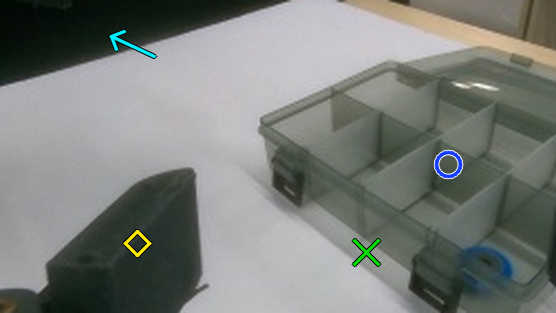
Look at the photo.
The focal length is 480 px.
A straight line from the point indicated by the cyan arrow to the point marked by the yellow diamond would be 0.70 m long.
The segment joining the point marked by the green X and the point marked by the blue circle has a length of 0.07 m.
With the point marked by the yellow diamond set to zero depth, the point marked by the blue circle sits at 0.22 m.
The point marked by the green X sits 0.27 m from the camera.
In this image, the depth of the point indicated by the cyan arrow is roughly 0.70 m.
